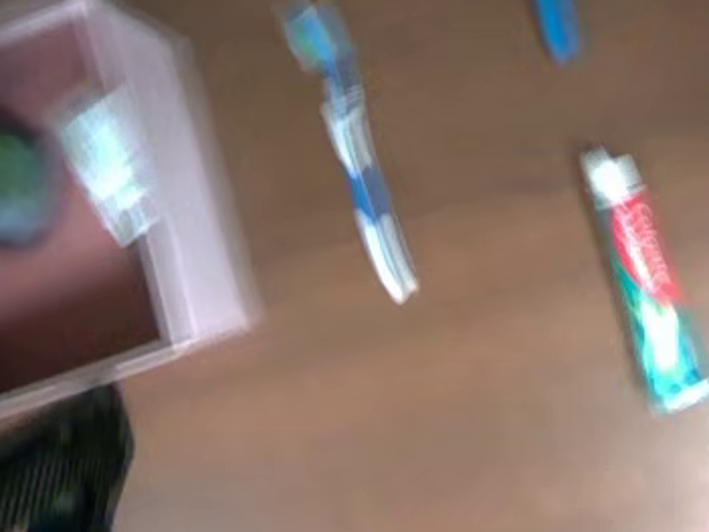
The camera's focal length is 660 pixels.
Q: Give me a length estimate for the toothpaste tube seen at (679, 379). Answer in a sentence.
A: In real life, the toothpaste tube seen at (679, 379) is about 16.1 cm long.
Q: depth of the toothpaste tube seen at (679, 379)
Answer in a sentence.
A: The camera depth at the toothpaste tube seen at (679, 379) is 38.1 cm.
